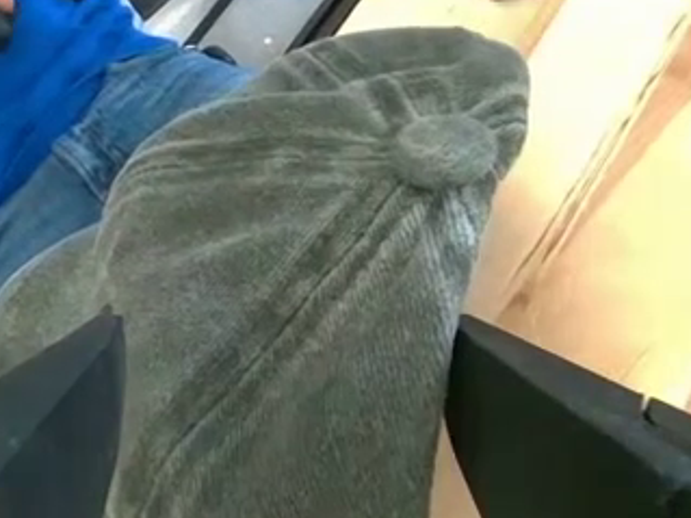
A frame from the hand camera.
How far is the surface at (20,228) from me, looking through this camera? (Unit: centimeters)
62.0 centimeters
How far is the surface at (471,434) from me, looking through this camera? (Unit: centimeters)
10.0 centimeters
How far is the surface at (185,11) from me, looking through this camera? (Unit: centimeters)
211.8 centimeters
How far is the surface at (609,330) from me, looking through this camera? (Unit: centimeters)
19.7 centimeters
